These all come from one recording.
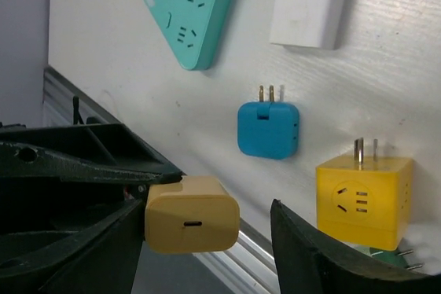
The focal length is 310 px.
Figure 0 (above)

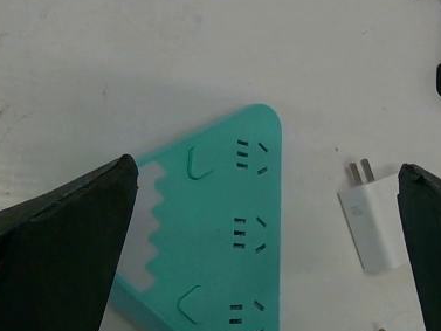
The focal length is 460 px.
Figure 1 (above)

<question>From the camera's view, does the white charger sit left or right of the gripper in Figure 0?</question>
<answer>right</answer>
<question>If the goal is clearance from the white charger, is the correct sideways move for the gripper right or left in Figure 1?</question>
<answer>left</answer>
